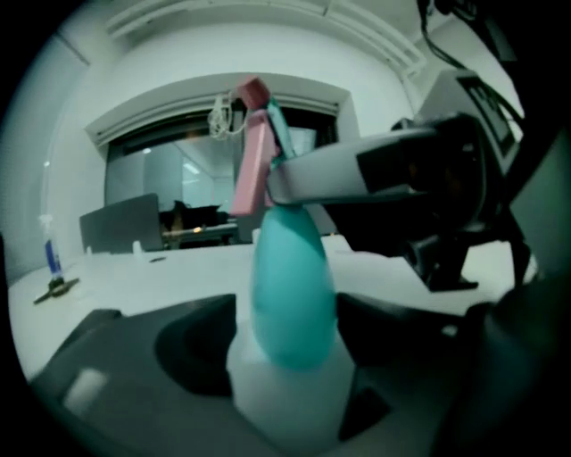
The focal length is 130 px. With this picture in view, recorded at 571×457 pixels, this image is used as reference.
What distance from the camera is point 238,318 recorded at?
5.71 inches

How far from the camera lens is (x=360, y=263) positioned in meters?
0.274

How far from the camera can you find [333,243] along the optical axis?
456mm

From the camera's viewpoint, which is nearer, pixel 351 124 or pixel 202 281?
pixel 202 281

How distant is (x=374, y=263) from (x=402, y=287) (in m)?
0.102

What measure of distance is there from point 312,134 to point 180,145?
1.244m

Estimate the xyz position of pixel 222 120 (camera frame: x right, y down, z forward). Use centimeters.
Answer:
(-39.8, -67.2, 65.3)

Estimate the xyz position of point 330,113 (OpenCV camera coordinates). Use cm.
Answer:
(34.8, -92.4, 85.2)

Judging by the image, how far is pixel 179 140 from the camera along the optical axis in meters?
0.893

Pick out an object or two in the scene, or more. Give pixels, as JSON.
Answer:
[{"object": "bottle", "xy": [292, 286]}]

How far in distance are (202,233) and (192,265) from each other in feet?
3.556

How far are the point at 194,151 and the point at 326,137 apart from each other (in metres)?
1.154

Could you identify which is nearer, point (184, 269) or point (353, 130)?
point (184, 269)

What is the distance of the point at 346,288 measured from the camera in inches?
7.58

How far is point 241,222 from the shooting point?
0.489m

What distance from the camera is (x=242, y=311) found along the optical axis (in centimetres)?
15.9

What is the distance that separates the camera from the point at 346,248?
0.389 meters

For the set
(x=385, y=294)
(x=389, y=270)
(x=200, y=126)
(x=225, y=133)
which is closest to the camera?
(x=385, y=294)
